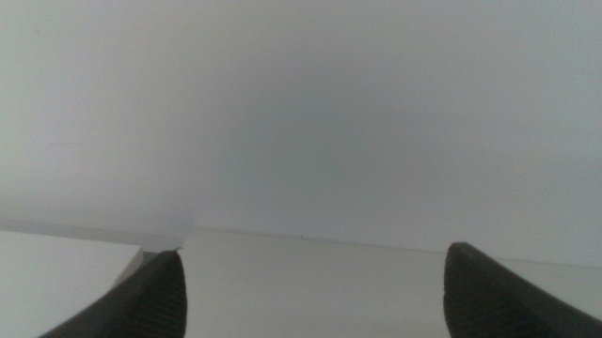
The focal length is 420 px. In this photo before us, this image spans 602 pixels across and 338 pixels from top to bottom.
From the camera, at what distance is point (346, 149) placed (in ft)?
1.928

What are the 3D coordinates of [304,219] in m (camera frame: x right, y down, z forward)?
(-0.002, 0.072, 0.639)

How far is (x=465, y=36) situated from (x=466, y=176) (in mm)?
190

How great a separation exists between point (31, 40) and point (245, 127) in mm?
295

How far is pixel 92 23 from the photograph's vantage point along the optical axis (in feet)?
1.770

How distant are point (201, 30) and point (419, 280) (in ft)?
1.428

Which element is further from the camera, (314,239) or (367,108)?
(314,239)

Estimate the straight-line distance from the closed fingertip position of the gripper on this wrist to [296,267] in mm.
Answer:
482

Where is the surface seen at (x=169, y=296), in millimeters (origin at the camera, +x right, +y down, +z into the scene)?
(-34, 31, 106)

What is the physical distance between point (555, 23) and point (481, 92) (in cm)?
11.2

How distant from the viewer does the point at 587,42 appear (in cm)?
51.7

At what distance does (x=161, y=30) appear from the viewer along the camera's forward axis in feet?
1.771

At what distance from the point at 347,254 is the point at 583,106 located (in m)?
0.367

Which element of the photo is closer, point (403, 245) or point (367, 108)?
point (367, 108)

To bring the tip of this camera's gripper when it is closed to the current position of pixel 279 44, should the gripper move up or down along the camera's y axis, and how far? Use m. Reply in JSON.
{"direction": "up", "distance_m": 0.189}

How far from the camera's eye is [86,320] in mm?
81

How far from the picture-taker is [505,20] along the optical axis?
514 mm

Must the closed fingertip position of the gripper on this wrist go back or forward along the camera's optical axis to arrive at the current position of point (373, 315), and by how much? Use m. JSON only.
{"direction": "forward", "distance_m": 0.395}

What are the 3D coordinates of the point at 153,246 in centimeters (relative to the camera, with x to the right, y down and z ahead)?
(-24.0, 11.9, 67.6)

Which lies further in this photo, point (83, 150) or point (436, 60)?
point (83, 150)

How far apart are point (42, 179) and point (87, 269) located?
182 millimetres

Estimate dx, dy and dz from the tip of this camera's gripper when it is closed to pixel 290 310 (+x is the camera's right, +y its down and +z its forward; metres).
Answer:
(-0.022, 0.139, 0.394)

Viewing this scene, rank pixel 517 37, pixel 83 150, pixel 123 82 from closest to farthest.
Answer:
pixel 517 37, pixel 123 82, pixel 83 150

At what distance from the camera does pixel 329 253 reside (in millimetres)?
624

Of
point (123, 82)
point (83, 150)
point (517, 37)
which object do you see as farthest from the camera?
point (83, 150)

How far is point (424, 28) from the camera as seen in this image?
52.3 centimetres

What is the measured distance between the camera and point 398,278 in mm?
582
